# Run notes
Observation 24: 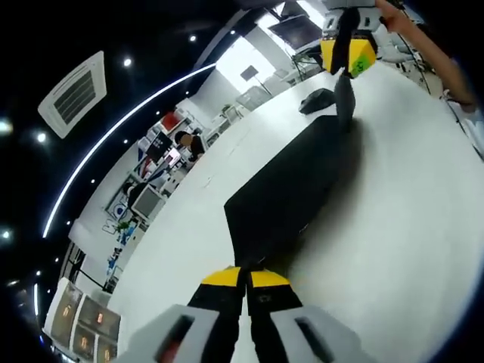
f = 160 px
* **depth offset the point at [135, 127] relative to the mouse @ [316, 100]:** 134.2 inches.
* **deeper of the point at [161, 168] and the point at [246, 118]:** The point at [161, 168].
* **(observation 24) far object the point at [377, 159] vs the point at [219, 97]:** The point at [219, 97].
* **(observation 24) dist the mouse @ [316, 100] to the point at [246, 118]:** 27.9 inches.
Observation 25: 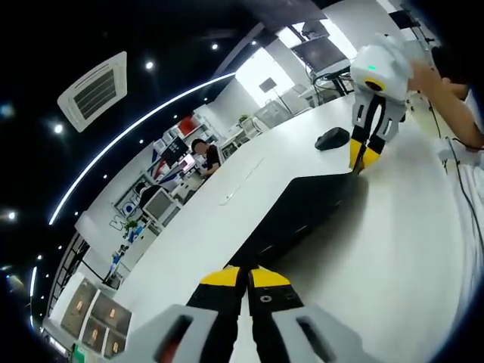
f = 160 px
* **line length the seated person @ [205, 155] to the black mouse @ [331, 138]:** 80.5 inches.
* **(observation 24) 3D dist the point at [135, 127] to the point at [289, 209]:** 206.7 inches.
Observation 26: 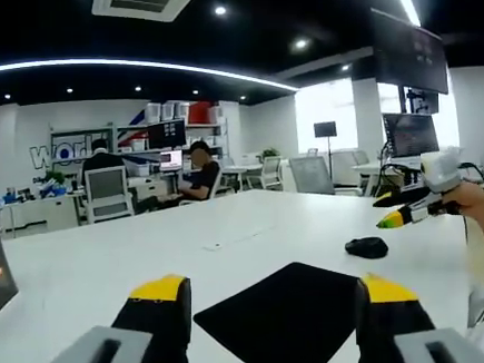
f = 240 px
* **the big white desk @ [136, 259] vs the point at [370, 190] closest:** The big white desk @ [136, 259].
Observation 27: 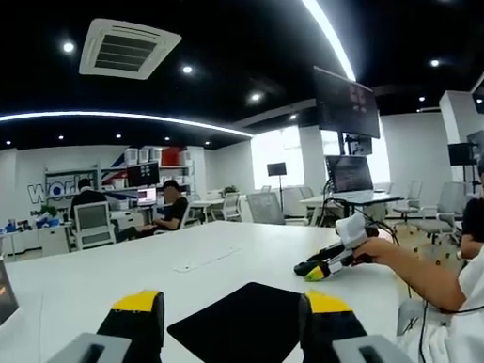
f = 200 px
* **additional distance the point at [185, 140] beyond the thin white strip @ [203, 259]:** 208.5 inches.
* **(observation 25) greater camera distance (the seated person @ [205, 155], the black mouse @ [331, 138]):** The seated person.
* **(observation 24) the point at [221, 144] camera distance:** 32.2 inches.
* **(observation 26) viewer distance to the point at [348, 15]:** 91.6 inches.
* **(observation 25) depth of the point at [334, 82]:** 27.6 inches.
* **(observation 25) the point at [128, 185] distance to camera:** 157.1 inches.
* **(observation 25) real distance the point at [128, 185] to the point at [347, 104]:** 211.1 inches.
